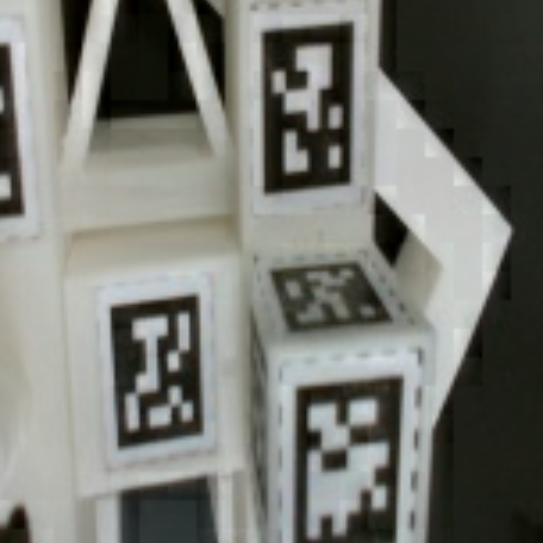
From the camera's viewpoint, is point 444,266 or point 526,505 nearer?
point 444,266

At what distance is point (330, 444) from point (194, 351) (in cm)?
3.8

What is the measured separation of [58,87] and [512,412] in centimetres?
22.3

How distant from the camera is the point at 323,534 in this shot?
105mm

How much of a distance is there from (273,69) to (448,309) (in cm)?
12.3

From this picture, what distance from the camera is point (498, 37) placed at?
23.4 centimetres

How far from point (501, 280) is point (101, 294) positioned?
0.19 meters

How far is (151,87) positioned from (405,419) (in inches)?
5.45

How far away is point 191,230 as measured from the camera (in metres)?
0.13

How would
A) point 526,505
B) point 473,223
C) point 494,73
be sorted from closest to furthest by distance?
point 473,223 → point 494,73 → point 526,505

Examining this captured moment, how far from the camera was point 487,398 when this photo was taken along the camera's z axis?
0.868ft

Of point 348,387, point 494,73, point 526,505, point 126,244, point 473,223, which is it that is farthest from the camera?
point 526,505

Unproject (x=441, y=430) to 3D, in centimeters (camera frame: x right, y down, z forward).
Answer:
(7.7, 4.1, 26.3)

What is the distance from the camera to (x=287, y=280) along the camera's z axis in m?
0.12

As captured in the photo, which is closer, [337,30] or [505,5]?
[337,30]

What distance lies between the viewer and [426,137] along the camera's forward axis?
8.04 inches

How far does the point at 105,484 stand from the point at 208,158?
4.8 cm

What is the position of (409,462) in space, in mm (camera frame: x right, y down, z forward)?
(25, 20, 106)

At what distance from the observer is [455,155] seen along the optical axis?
0.786 feet

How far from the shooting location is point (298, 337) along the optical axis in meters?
0.10

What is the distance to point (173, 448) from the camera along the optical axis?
130mm

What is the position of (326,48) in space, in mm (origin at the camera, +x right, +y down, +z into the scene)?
(12, -27, 120)

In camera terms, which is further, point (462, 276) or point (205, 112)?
point (462, 276)
